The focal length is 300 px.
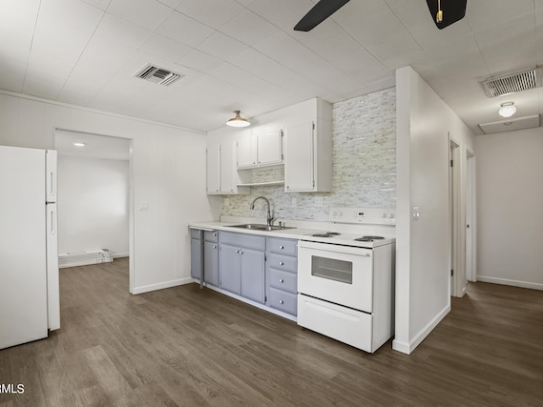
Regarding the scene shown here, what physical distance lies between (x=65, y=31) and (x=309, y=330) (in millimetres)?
3202

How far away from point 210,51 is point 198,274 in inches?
126

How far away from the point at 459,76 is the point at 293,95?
1569 mm

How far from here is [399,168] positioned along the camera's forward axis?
2.59 metres

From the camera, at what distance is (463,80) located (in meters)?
2.84

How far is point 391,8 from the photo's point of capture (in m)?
1.80

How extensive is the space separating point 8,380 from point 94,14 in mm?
2614

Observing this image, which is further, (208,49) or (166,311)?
(166,311)

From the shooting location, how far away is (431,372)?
89.3 inches

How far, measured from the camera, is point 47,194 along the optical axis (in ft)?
9.04

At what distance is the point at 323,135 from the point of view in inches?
135

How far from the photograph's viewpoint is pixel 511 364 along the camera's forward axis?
2.41 metres

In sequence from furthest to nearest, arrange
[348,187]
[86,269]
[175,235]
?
[86,269], [175,235], [348,187]

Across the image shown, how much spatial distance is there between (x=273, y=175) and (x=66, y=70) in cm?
261

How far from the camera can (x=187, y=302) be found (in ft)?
12.3

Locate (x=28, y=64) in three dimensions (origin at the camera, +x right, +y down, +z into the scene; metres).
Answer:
(-2.08, -1.19, 2.46)

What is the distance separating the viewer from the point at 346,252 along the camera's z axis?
2.59 m

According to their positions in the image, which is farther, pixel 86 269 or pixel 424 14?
pixel 86 269

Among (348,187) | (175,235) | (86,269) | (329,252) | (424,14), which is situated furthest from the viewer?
(86,269)

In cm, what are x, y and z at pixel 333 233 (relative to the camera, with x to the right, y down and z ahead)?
(68, 33, 327)

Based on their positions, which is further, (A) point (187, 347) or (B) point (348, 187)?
(B) point (348, 187)

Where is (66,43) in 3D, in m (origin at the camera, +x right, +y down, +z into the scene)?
(-1.52, -1.19, 2.14)

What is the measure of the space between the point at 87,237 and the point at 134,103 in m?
4.25
